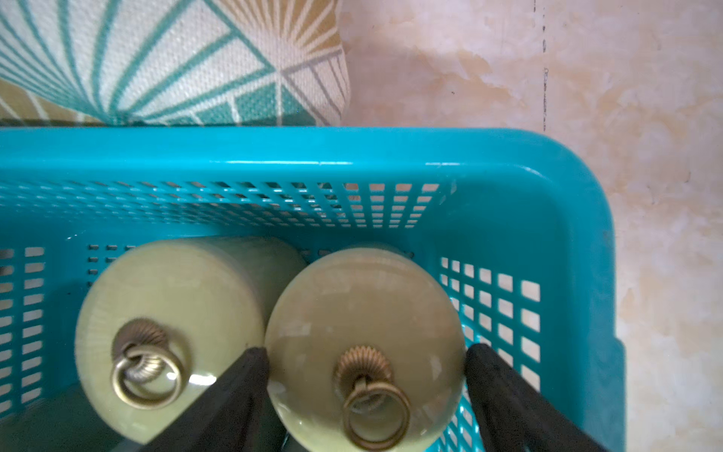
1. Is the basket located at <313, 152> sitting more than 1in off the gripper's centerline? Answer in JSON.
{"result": true}
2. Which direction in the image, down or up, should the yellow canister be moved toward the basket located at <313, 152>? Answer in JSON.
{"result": "up"}
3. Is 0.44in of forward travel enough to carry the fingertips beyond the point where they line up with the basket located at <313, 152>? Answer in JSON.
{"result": false}
